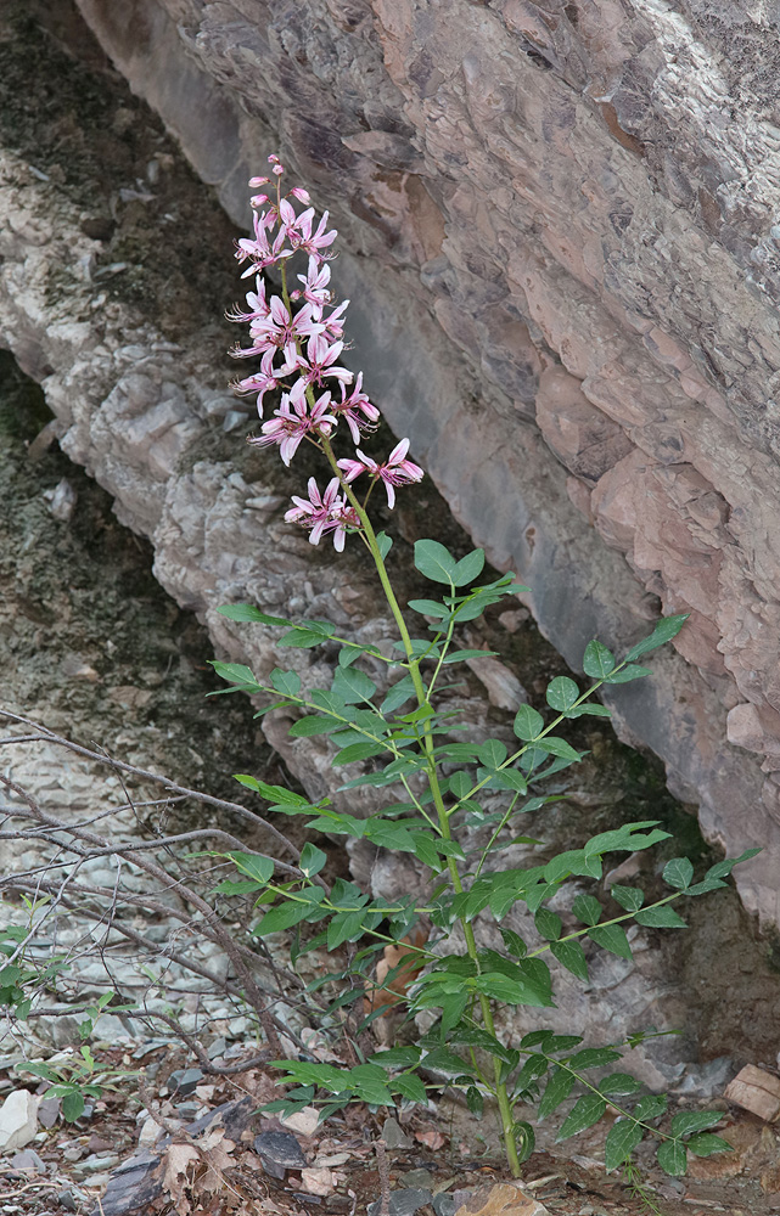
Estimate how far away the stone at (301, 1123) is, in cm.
266.0
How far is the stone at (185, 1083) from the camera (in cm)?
271.9
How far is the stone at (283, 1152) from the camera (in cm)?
262.5
